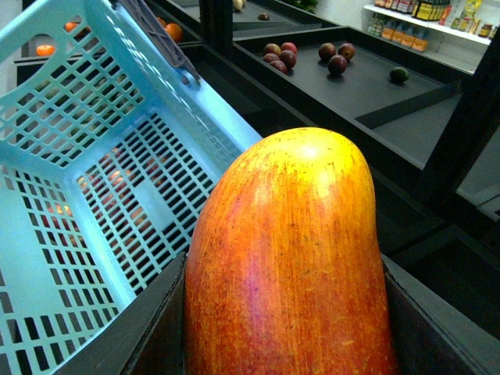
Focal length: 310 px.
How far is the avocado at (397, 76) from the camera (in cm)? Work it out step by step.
True size ≈ 7.6 cm
Edges: (389, 76), (408, 76)
Size in the image = 408 − 389 = 19 px
Distance = focal length × true size ÷ size in the image = 310 × 7.6 ÷ 19 = 124.0 cm
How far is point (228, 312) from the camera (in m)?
0.071
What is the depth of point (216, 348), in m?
0.071
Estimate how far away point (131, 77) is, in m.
0.460
